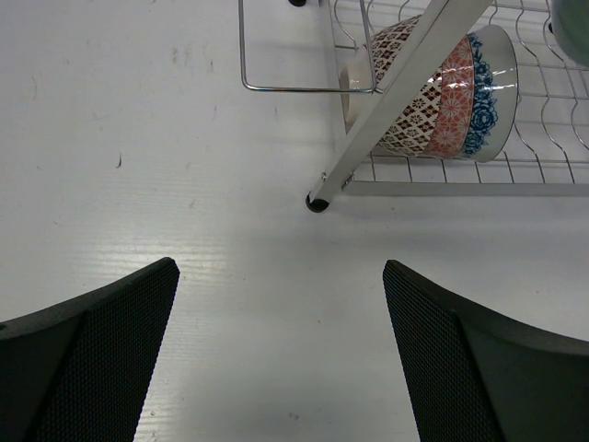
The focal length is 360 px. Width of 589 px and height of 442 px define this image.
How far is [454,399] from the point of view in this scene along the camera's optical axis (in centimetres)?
8.4

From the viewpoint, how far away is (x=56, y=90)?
0.35 meters

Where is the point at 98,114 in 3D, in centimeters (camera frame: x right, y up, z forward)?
(-19.1, 10.6, 34.9)

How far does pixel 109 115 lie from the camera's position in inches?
13.81

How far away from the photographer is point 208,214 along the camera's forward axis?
0.34 meters

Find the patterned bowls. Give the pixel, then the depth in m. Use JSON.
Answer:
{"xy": [442, 92], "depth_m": 0.261}

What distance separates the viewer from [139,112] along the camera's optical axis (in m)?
0.36

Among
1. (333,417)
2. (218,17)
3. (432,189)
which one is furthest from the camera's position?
(218,17)

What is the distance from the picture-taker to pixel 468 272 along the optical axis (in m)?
0.38

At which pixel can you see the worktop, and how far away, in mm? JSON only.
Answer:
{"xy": [138, 137], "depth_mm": 350}

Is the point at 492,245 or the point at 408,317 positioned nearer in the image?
the point at 408,317

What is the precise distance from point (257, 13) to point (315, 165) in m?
0.20

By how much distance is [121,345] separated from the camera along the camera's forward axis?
103 mm

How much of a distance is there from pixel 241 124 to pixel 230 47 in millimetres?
96

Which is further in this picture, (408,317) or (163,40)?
(163,40)

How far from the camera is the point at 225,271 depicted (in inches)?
13.10

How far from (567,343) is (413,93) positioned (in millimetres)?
154

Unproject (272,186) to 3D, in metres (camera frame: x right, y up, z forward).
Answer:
(-0.020, 0.037, 0.363)

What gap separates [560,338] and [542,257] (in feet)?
1.30
